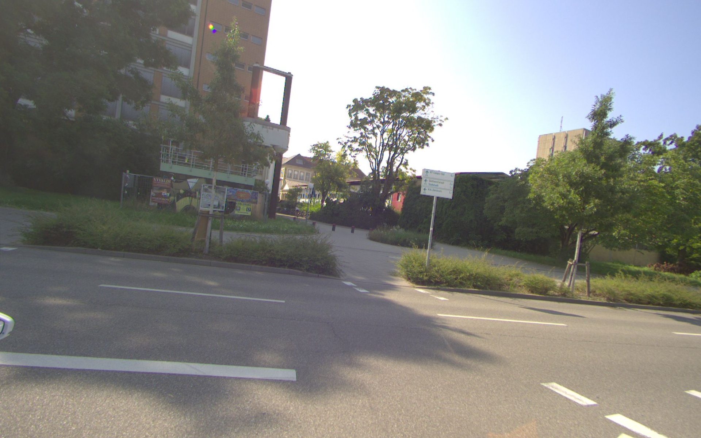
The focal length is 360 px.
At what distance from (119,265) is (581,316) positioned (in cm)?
1095

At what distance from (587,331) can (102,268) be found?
9858 mm

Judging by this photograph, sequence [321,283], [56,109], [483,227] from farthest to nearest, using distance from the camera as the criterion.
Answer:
[483,227]
[56,109]
[321,283]

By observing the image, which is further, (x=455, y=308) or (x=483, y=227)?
(x=483, y=227)

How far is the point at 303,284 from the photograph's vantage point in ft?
27.3

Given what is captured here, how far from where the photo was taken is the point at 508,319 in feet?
24.8

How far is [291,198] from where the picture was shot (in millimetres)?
64268

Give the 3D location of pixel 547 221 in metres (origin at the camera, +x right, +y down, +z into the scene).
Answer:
(11.07, -0.42, 20.43)

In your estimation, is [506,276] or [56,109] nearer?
[506,276]

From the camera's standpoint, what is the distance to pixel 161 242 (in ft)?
30.0

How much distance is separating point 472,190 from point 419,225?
6658mm

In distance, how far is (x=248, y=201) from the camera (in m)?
19.4

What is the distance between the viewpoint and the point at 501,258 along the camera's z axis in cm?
2315

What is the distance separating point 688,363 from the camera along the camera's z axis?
19.0 feet

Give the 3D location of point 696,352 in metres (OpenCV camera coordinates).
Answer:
(6.41, 2.22, 6.71)

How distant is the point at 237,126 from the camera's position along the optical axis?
9314 mm

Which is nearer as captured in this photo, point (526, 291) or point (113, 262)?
point (113, 262)

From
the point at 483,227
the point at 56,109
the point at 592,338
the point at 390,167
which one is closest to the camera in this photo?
the point at 592,338

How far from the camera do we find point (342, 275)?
33.8 ft

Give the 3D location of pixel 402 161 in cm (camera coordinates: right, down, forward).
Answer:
(626, -795, 4436)

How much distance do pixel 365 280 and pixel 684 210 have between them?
1810 cm

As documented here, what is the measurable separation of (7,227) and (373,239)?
1706 centimetres

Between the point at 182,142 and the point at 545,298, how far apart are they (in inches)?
450
